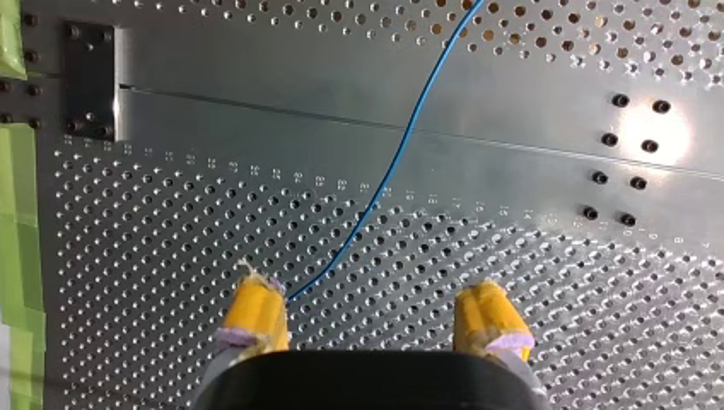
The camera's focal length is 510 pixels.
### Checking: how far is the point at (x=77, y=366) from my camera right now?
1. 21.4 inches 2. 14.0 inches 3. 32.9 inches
1

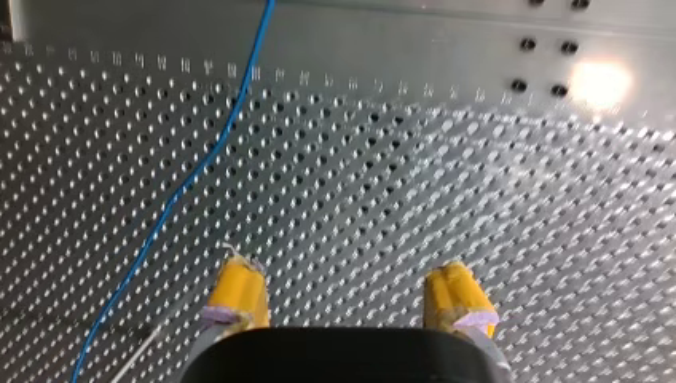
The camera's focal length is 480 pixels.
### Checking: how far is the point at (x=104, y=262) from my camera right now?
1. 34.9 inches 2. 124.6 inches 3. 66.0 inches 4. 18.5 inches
4

